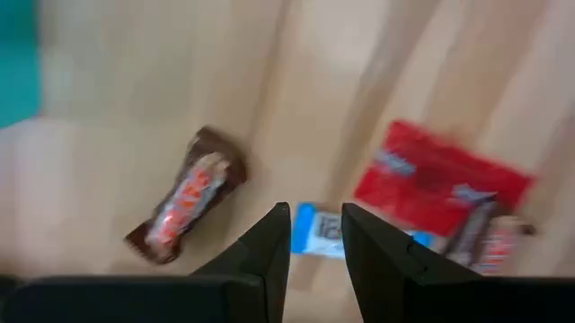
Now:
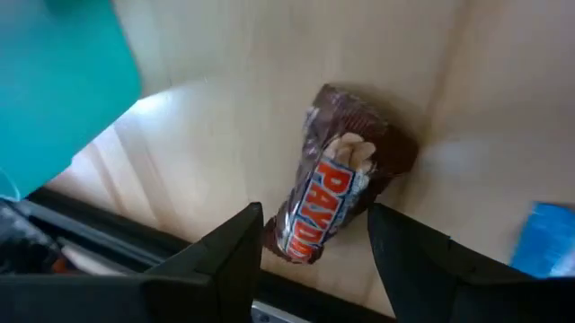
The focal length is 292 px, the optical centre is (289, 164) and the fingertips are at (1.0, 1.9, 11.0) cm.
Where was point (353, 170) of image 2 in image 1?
[213, 175]
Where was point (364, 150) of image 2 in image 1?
[222, 164]
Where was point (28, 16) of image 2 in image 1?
out of view
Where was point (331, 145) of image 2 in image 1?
[203, 158]
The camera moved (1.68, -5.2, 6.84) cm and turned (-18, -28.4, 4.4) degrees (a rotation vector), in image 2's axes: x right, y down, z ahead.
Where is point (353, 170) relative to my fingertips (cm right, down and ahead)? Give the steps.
In image 1: (213, 175)
Lens distortion: small
Without the rotation = (213, 175) rotated by (18, 28.4, -4.4) degrees = (359, 80)
Disparity in y = 80 - 170 = -90 px
Pixels from centre = 80 - 164 = -84 px
Depth = (focal length * move down - pixels from centre * move ahead) / disparity = (292 * (-5.2) - (-84) * 6.84) / (-90) = (-1518.4 - (-574.56)) / (-90) = -943.84 / (-90) = 10.5 cm
Right of the camera = (x - centre x) * depth / focal length = (353 - 289) * 10.5 / 292 = 2.3 cm
Down from the camera = (y - centre y) * depth / focal length = (170 - 164) * 10.5 / 292 = 0.2 cm
Offset = (right, down, depth) - fingertips = (2.3, 0.2, 10.5) - (1.0, 1.9, 11.0) = (1.3, -1.7, -0.5) cm
Between the fingers? maybe
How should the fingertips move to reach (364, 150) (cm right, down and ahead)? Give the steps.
In image 1: (222, 164)
Lens distortion: small
Without the rotation = (222, 164) rotated by (18, 28.4, -4.4) degrees = (368, 66)
Disparity in y = 66 - 150 = -84 px
Pixels from centre = 66 - 164 = -98 px
Depth = (focal length * move down - pixels from centre * move ahead) / disparity = (292 * (-5.2) - (-98) * 6.84) / (-84) = (-1518.4 - (-670.32)) / (-84) = -848.08 / (-84) = 10.1 cm
Right of the camera = (x - centre x) * depth / focal length = (364 - 289) * 10.1 / 292 = 2.6 cm
Down from the camera = (y - centre y) * depth / focal length = (150 - 164) * 10.1 / 292 = -0.5 cm
Offset = (right, down, depth) - fingertips = (2.6, -0.5, 10.1) - (1.0, 1.9, 11.0) = (1.6, -2.4, -0.9) cm
Between the fingers? no
